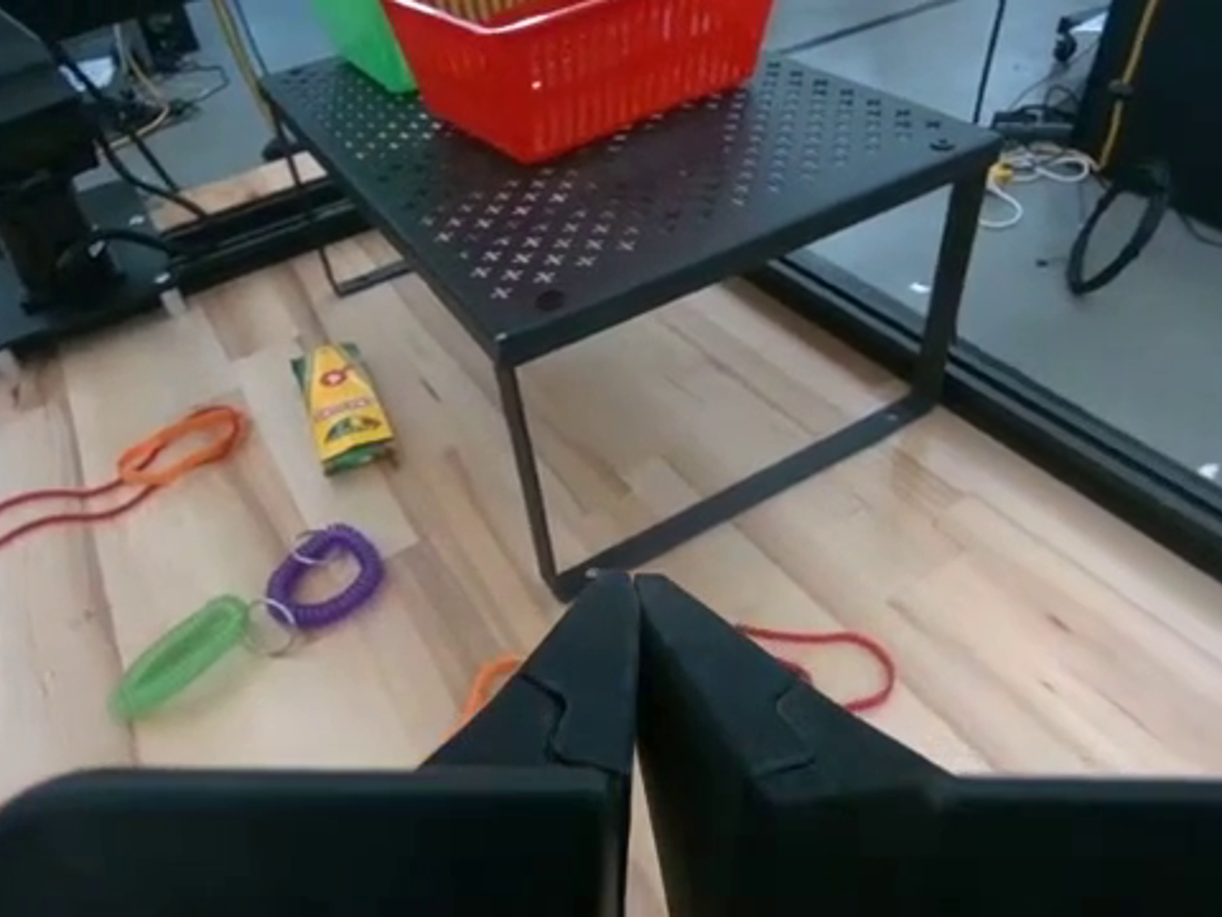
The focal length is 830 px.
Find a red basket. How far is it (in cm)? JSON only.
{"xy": [540, 72], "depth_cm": 30.8}
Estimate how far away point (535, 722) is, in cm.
6.6
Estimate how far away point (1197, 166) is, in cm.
192.9
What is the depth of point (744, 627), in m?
0.33
